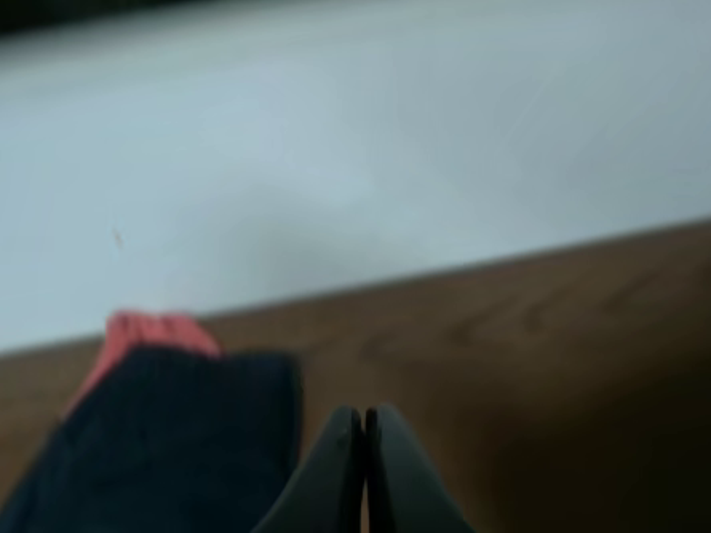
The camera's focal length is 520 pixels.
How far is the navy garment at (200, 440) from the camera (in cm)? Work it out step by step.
Real span ~ 25.9 cm
Opposite edges: (48, 440), (297, 440)
Span in the image = 297 - 48 = 249 px
Depth = focal length * real span / span in the image = 520 * 25.9 / 249 = 54.1 cm
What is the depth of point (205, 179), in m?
0.545
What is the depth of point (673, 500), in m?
0.496
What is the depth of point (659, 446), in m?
0.530
